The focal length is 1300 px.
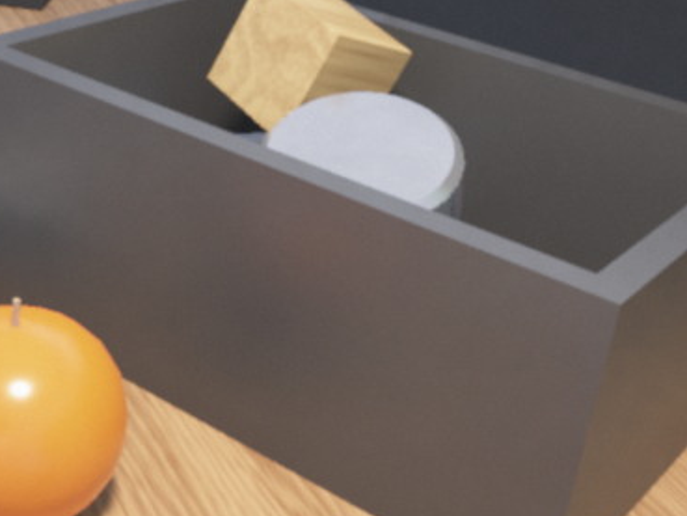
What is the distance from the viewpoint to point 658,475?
1.767 feet

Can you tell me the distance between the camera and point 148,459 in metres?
0.503

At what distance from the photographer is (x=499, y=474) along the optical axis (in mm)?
454

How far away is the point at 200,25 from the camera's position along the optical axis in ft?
2.161

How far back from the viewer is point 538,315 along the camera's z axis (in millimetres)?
425

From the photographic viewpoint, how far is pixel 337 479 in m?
0.497

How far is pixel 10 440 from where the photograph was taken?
0.412 metres

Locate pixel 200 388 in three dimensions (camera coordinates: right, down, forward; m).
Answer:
(-0.058, 0.052, 0.524)

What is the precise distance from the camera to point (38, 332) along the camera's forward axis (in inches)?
17.06

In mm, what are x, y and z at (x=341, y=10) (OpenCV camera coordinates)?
(-1, -116, 614)

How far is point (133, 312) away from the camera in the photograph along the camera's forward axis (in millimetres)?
533
